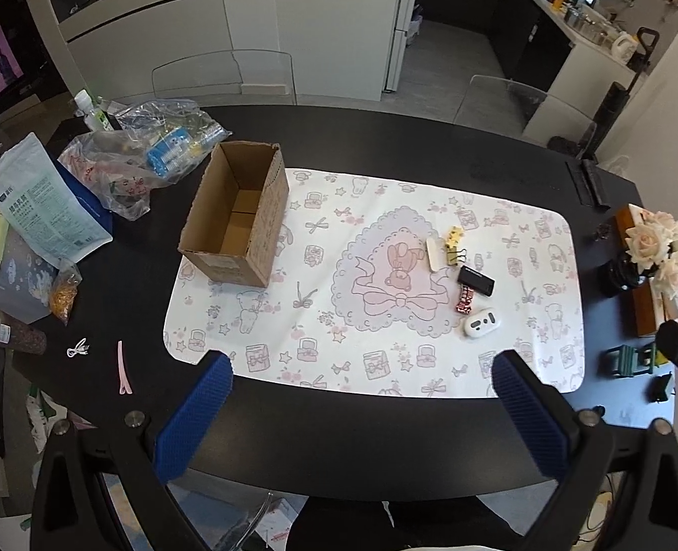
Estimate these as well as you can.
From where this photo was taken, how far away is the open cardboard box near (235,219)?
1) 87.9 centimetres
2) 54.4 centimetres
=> 2)
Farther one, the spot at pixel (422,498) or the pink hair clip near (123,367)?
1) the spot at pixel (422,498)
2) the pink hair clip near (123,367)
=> 2)
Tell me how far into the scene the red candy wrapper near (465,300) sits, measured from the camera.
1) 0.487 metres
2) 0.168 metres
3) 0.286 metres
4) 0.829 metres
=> 1)
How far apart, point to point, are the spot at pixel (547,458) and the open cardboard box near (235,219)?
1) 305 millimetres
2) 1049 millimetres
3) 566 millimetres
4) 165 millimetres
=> 3)
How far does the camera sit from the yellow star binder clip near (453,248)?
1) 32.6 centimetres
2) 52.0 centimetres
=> 2)
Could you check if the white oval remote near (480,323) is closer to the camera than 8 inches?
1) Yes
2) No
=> 2)
